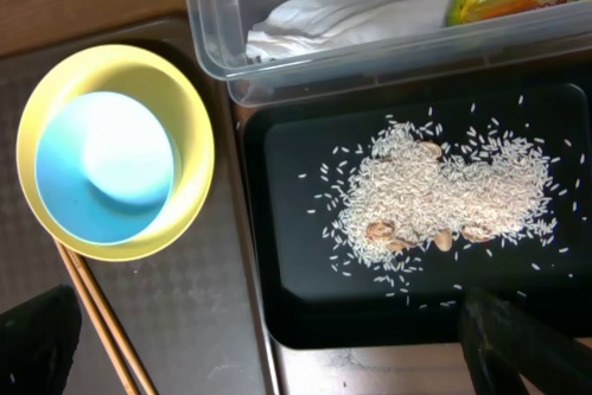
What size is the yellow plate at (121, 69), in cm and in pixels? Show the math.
Actual size ≈ 18.6 cm
Opposite edges: (115, 45), (115, 260)
Apparent size = 260 - 45 = 215 px
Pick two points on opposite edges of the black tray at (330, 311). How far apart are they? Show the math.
Actual size ≈ 19.9 cm
Opposite edges: (443, 81), (454, 340)
Apparent size = √((454 - 443)² + (340 - 81)²) = 259 px
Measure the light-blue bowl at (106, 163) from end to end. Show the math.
Actual size ≈ 11.8 cm
Opposite edges: (53, 219), (154, 117)
Apparent size = √((154 - 53)² + (219 - 117)²) = 144 px
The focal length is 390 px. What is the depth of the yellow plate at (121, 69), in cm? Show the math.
Depth = focal length · actual size / apparent size = 390 · 18.6 / 215 = 33.7 cm
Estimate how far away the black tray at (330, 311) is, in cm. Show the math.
Depth = focal length · actual size / apparent size = 390 · 19.9 / 259 = 30.0 cm
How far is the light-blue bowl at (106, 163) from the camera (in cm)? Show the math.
Depth = focal length · actual size / apparent size = 390 · 11.8 / 144 = 32.0 cm
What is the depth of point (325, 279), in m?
0.325
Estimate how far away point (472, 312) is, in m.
0.090
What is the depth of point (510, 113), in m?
0.294
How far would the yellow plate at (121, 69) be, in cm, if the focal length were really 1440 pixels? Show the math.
Depth = focal length · actual size / apparent size = 1440 · 18.6 / 215 = 124.6 cm
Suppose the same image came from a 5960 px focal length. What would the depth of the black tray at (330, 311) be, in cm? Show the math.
Depth = focal length · actual size / apparent size = 5960 · 19.9 / 259 = 457.9 cm
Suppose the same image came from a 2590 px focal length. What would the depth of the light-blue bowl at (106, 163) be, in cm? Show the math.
Depth = focal length · actual size / apparent size = 2590 · 11.8 / 144 = 212.2 cm
